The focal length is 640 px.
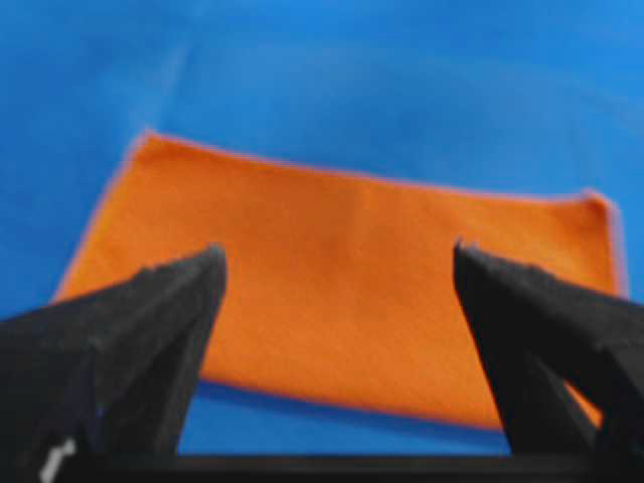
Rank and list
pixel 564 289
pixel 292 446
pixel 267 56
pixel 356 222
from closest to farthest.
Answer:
1. pixel 564 289
2. pixel 292 446
3. pixel 356 222
4. pixel 267 56

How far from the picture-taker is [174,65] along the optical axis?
0.481m

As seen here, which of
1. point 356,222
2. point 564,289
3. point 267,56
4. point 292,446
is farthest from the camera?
point 267,56

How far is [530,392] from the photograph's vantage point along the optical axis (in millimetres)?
119

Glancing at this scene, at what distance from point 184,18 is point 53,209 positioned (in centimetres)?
21.2

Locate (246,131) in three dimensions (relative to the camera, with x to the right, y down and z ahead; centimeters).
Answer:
(-4.4, -7.3, 43.9)

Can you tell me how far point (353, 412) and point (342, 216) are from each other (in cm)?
11.9

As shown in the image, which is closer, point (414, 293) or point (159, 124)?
point (414, 293)

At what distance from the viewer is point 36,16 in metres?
0.514

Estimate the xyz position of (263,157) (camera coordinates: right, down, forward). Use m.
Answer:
(-0.031, -0.053, 0.423)

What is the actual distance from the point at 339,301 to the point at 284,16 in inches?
11.08

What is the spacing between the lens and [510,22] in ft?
1.724

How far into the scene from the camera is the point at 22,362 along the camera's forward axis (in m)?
0.078

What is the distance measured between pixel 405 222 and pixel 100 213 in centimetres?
18.3

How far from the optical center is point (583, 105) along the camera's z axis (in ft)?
1.524

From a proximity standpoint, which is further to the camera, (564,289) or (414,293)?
(414,293)

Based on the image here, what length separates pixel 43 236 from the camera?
0.378 meters

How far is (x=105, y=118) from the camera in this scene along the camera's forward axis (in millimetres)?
444

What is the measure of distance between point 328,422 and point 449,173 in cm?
18.7

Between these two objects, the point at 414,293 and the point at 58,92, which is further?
the point at 58,92

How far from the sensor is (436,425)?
315mm

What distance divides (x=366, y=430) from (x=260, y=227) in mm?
133

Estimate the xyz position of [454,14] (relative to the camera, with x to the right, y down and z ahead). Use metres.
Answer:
(0.119, -0.185, 0.530)
